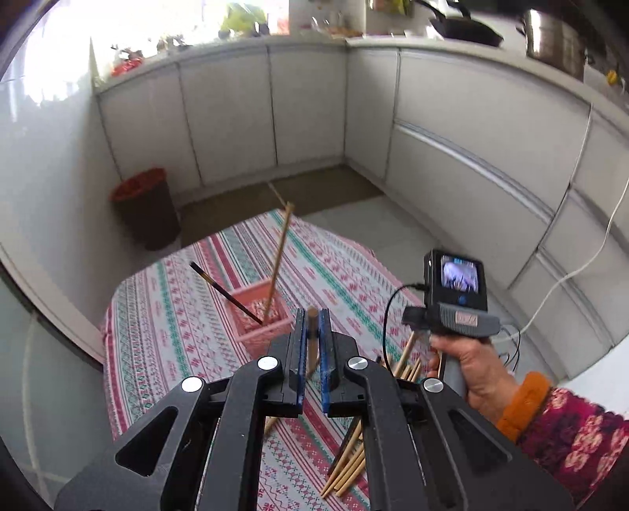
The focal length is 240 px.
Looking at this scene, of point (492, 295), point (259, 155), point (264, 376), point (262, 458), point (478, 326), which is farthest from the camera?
point (259, 155)

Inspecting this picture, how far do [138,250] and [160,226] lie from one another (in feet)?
0.682

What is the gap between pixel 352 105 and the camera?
3.443 ft

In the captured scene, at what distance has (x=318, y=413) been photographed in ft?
0.936

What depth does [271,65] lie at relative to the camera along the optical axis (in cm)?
80.9

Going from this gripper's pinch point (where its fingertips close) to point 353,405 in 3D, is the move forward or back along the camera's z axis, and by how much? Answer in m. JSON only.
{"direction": "back", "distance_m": 0.066}

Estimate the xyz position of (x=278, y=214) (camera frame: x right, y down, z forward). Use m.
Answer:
(-0.090, -0.107, 0.592)

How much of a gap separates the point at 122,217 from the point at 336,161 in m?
1.152

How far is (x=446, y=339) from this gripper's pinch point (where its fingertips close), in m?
0.165

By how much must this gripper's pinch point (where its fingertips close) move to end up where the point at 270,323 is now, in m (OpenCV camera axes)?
(-0.062, 0.058, 0.200)

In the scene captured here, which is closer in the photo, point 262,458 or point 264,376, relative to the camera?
point 264,376

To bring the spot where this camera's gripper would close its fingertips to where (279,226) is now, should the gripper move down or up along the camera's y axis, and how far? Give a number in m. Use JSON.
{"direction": "up", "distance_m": 0.108}

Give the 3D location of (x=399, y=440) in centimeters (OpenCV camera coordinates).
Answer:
(2.0, 4.3, 4.2)

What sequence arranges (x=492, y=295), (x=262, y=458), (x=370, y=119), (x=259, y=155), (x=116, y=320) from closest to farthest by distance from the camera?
1. (x=262, y=458)
2. (x=116, y=320)
3. (x=492, y=295)
4. (x=370, y=119)
5. (x=259, y=155)

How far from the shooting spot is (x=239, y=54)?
0.720 m

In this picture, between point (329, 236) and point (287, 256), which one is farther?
point (329, 236)

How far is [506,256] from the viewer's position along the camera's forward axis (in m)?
0.587

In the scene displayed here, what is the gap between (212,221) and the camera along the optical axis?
1.016 m

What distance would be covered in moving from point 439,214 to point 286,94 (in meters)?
0.855

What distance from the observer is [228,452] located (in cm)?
3.9

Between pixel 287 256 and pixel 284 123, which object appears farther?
pixel 284 123

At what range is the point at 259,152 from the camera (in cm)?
110.0

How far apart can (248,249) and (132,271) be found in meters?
0.698

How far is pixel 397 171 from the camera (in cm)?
96.3

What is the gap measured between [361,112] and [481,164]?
0.672m

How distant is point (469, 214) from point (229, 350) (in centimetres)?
79.5

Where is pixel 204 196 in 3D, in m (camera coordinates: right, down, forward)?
(-0.559, -0.311, 1.122)
